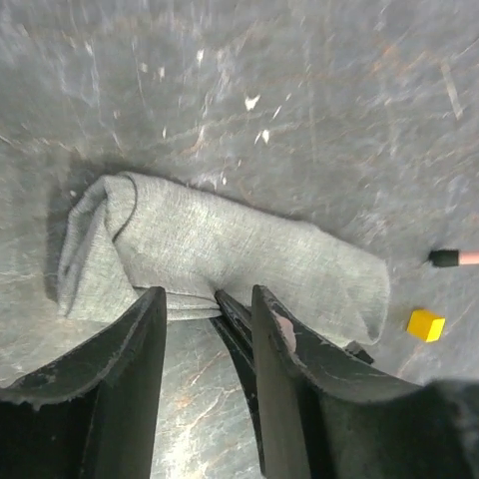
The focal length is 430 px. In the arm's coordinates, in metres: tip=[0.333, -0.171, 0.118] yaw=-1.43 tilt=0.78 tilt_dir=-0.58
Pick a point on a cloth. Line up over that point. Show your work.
Cloth: pixel (157, 234)
Where the gripper would land: (108, 228)
Gap right in the picture ≈ 0.031 m
Gap up in the picture ≈ -0.010 m
Picture right, in the arm's axes = (cos(yaw), sin(yaw)) = (cos(-1.43), sin(-1.43)) = (0.140, -0.990)
Picture up, in the arm's axes = (-sin(yaw), cos(yaw)) = (0.990, 0.140)
Move = gap right × picture right + gap up × picture up = 0.031 × (0.140, -0.990) + (-0.010) × (0.990, 0.140) = (-0.006, -0.032) m
New position = tip + move = (0.333, -0.171) + (-0.006, -0.032) = (0.327, -0.203) m
Length of the move = √((-0.006)² + (-0.032)²) = 0.033 m
Already lined up (within 0.02 m)? 0.033 ≥ 0.02, so no
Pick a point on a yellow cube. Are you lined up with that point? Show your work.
Yellow cube: pixel (427, 323)
Where the gripper would land: (108, 228)
Gap right in the picture ≈ 0.346 m
Gap up in the picture ≈ -0.169 m
Picture right, in the arm's axes = (cos(yaw), sin(yaw)) = (cos(-1.43), sin(-1.43)) = (0.140, -0.990)
Picture up, in the arm's axes = (-sin(yaw), cos(yaw)) = (0.990, 0.140)
Move = gap right × picture right + gap up × picture up = 0.346 × (0.140, -0.990) + (-0.169) × (0.990, 0.140) = (-0.119, -0.366) m
New position = tip + move = (0.333, -0.171) + (-0.119, -0.366) = (0.214, -0.537) m
Length of the move = √((-0.119)² + (-0.366)²) = 0.385 m
Lined up (within 0.02 m)? 0.385 ≥ 0.02, so no
